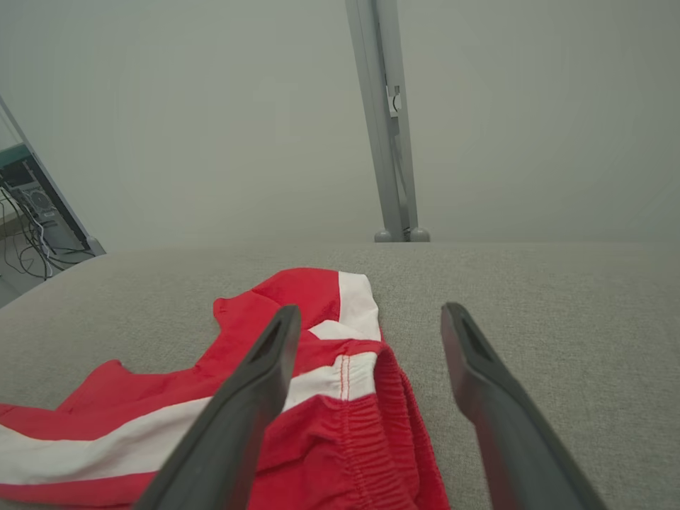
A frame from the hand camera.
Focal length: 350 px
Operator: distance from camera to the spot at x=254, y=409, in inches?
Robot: Close to 2.9in.
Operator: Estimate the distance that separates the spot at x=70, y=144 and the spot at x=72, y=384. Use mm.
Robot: Approximately 842mm.
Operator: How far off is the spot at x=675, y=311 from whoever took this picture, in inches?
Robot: Around 9.2in.
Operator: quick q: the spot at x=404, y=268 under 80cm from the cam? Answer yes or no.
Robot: yes
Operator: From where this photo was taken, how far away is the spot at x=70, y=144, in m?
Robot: Close to 0.903m.
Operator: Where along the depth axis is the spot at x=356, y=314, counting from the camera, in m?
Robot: It's about 0.282m away.
